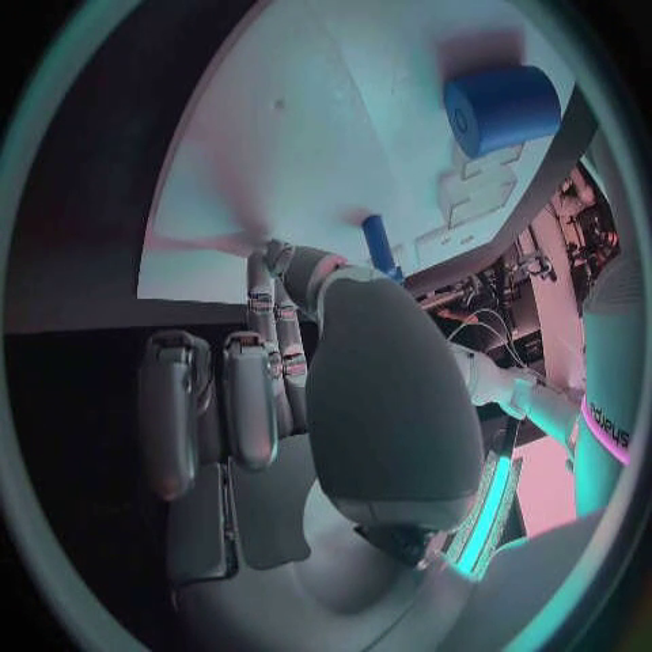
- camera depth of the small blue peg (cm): 12.0
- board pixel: (272, 151)
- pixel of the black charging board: no black charging board visible
